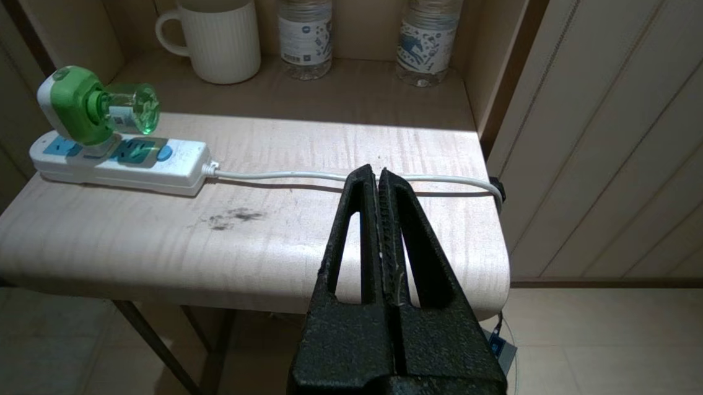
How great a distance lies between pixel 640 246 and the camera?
40.41 inches

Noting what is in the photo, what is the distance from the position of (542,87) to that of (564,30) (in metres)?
0.10

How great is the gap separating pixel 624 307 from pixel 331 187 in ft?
4.06

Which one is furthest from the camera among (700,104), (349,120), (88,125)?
(700,104)

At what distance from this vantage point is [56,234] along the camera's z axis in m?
0.38

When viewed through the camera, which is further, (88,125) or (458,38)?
(458,38)

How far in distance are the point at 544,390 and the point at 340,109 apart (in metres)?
1.01

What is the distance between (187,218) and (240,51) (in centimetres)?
25.6

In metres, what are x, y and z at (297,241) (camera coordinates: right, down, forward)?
(-0.050, 0.041, 0.372)

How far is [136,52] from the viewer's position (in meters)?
0.61

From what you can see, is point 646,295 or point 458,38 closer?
point 458,38

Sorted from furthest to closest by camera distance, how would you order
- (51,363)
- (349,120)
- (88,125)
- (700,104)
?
(51,363) > (700,104) > (349,120) > (88,125)

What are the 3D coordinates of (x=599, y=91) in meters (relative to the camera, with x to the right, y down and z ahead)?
(0.400, -0.172, 0.648)

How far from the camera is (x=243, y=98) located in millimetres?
529

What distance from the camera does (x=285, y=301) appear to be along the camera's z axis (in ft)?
1.22

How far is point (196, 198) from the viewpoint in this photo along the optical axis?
1.341ft

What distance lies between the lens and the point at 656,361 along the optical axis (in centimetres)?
113.1

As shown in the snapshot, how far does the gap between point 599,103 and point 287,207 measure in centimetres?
57.2

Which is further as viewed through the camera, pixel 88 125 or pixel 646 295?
pixel 646 295

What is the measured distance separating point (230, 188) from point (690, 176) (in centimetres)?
90.9

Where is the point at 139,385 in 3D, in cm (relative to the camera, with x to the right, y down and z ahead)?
(-57.0, 50.4, 105.1)

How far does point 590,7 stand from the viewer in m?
0.54

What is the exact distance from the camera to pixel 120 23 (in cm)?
57.3
